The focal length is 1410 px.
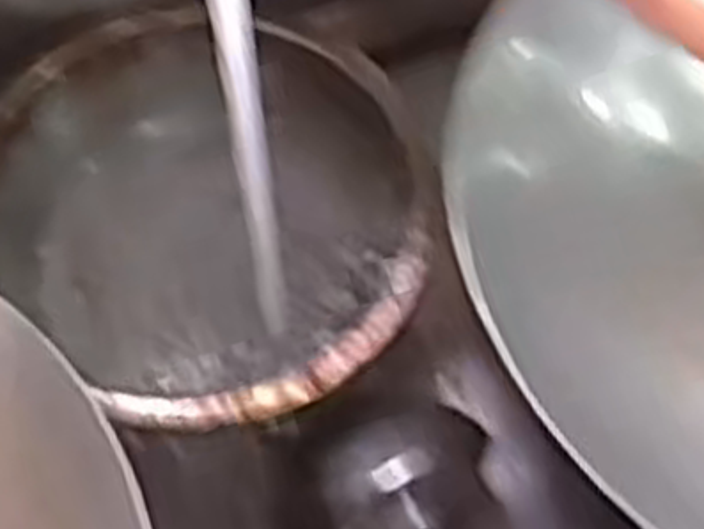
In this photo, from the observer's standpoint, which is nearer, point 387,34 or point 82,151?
point 82,151

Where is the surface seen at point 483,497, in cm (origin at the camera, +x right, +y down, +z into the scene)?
(7.8, 13.9, 88.2)

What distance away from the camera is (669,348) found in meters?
0.856

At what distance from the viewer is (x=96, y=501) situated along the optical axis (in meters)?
0.736

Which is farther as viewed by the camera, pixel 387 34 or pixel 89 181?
pixel 387 34

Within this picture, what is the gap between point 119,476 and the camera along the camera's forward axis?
0.722 metres

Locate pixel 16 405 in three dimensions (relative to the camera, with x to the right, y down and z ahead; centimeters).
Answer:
(-18.3, 7.7, 76.9)

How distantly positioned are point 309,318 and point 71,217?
0.187 m

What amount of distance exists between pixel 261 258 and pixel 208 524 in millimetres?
227

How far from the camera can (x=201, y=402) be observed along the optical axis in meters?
0.793

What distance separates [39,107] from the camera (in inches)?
34.69

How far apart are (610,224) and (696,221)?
0.093 meters

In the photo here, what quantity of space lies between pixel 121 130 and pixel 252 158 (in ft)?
0.823

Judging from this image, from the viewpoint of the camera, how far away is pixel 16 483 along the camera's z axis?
2.566ft

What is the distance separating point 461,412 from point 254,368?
0.479 ft

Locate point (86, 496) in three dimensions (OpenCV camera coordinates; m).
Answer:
(-0.139, 0.121, 0.743)

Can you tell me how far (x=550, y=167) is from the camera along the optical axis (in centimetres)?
80.9

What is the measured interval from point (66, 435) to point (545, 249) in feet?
0.909

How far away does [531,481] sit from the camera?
34.47 inches

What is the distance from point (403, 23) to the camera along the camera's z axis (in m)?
1.090
